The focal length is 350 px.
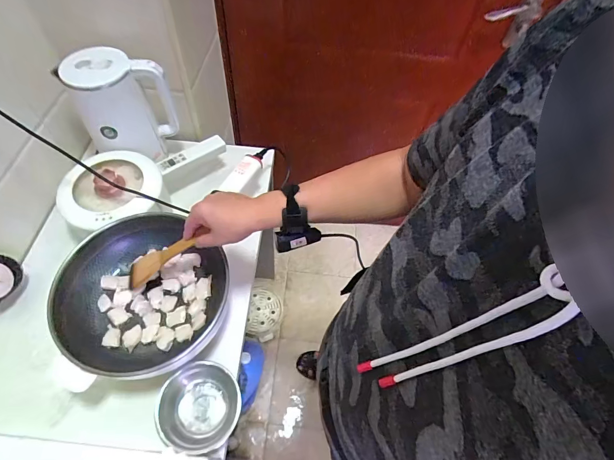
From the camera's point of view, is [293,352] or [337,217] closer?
[337,217]

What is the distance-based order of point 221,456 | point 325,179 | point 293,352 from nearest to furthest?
point 325,179 → point 221,456 → point 293,352

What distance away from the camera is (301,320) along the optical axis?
133.3 centimetres

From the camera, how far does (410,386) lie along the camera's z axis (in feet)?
0.93

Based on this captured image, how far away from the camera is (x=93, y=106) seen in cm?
63.0

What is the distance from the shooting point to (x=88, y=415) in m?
0.55

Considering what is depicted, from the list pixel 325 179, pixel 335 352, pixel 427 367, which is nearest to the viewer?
pixel 427 367

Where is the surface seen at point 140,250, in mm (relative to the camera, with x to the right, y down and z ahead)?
(-304, 37, 623)

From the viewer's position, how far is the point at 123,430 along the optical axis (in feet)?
1.80

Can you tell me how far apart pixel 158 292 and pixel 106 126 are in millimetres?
344

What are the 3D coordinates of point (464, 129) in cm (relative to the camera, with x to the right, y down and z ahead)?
(14.0, -9.0, 31.8)

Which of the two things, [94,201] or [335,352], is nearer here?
[335,352]

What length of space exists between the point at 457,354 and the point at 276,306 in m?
1.12

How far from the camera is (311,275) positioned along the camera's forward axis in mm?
1407

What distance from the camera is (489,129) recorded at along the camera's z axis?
0.28 m

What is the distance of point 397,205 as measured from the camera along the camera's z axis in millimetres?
485

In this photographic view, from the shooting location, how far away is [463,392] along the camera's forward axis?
0.24 metres

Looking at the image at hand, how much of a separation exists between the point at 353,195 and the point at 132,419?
50.7 cm

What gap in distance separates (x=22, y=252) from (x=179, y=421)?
42.3cm

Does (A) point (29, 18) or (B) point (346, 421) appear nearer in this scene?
(B) point (346, 421)

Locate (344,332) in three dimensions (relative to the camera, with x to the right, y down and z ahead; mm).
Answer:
(40, 111, 381)

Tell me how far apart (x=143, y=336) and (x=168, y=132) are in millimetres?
445

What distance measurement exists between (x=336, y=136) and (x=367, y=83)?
0.563 feet
